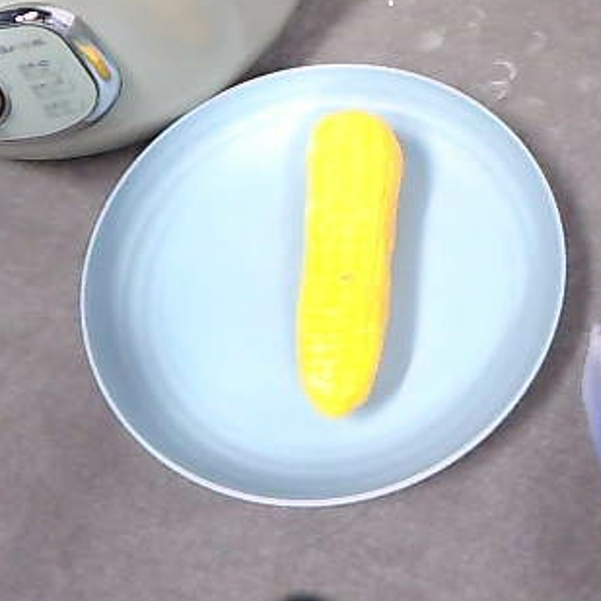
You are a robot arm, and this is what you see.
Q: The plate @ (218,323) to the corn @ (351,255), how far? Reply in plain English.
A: The segment joining the plate and the corn has a length of 6.9 centimetres.
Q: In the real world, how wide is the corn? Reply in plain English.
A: Side to side, the width of the corn is about 3.5 centimetres.
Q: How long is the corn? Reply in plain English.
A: In the real world, the longest dimension of the corn is about 12.9 centimetres.
